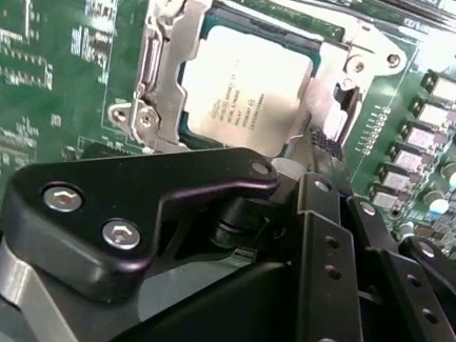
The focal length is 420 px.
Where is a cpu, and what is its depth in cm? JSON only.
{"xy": [250, 82], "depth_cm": 15.1}
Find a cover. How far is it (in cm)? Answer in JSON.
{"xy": [161, 49], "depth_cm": 14.8}
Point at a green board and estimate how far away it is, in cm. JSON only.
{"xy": [30, 72], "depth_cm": 16.1}
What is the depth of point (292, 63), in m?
0.15
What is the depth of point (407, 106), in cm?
16.2
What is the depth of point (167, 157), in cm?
9.9
